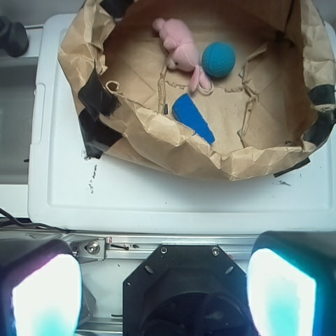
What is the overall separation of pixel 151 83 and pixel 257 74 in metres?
0.132

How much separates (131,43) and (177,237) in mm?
253

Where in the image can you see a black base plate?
(188, 287)

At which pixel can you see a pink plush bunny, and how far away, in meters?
(180, 43), 0.276 meters

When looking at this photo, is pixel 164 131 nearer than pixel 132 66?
Yes

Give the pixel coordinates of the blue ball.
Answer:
[219, 58]

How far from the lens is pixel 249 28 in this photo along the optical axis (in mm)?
289

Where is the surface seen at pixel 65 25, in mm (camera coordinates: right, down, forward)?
(-136, -190, 293)

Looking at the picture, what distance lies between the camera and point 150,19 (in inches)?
11.41

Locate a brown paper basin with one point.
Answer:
(83, 50)

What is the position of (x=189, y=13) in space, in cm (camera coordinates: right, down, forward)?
(2.8, -19.8, 28.9)

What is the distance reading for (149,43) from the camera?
0.295m

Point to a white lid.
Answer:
(188, 199)

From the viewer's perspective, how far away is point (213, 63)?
0.898ft

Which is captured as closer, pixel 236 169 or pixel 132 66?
pixel 236 169

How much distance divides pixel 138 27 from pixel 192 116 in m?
0.141

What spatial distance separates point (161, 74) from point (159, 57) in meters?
0.023

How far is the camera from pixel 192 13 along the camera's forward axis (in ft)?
0.948

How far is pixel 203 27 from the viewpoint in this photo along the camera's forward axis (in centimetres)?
29.4

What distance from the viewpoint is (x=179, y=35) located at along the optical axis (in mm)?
276

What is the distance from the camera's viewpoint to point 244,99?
11.36 inches
